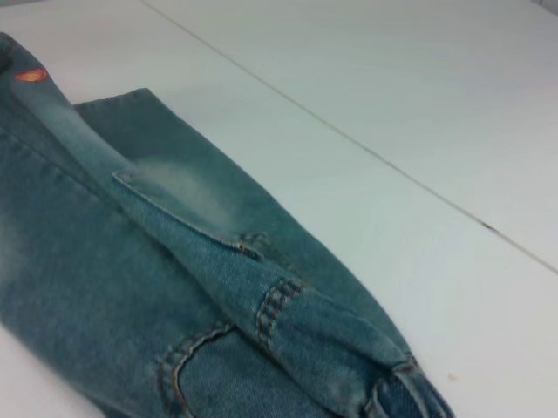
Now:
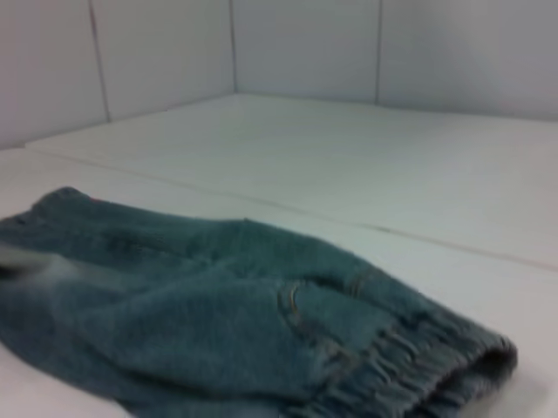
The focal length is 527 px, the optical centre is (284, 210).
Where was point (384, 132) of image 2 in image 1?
[534, 57]
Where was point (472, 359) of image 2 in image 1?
out of view
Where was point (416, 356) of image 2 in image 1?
out of view
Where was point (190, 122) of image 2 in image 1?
out of view
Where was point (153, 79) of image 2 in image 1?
out of view
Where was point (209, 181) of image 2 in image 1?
[307, 97]
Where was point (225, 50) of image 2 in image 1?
out of view
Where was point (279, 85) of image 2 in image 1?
out of view
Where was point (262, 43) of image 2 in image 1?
out of view
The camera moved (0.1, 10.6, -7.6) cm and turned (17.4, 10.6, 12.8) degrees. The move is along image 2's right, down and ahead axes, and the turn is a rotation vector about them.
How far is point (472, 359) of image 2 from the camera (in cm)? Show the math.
In image 1: out of view, so can't triangulate
Depth by eye ~ 29.0 cm
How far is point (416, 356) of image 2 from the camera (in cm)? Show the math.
In image 1: out of view, so can't triangulate
Depth by eye ~ 29.1 cm
